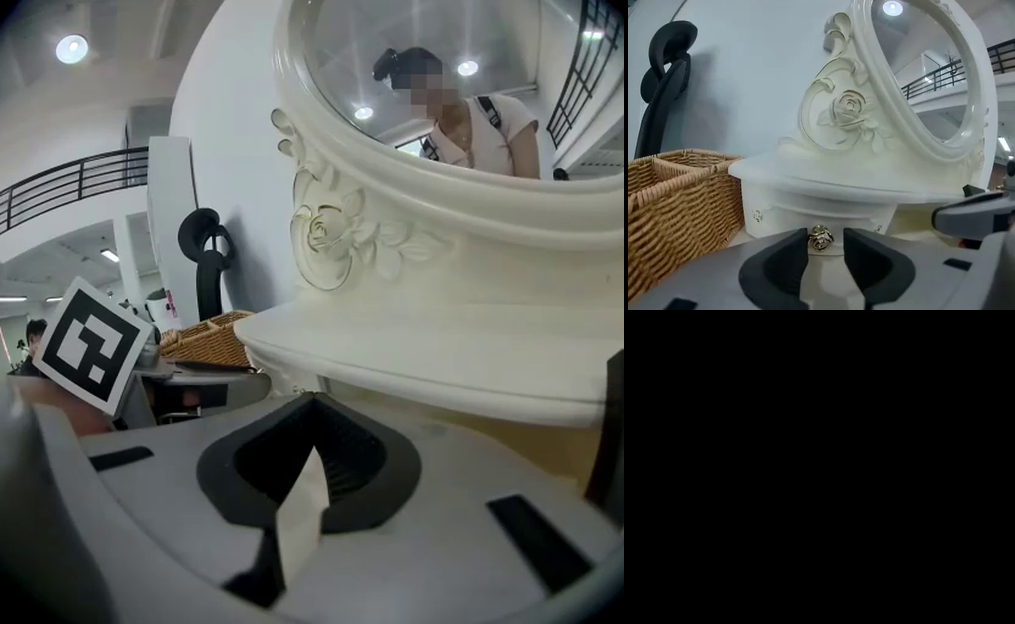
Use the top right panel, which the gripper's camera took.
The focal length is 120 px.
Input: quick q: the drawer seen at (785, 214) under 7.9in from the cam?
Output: yes
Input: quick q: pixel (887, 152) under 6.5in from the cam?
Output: no
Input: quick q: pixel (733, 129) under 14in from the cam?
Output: yes
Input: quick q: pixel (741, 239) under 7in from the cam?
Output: yes
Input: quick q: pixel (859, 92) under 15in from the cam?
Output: yes
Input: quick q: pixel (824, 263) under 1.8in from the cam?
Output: no
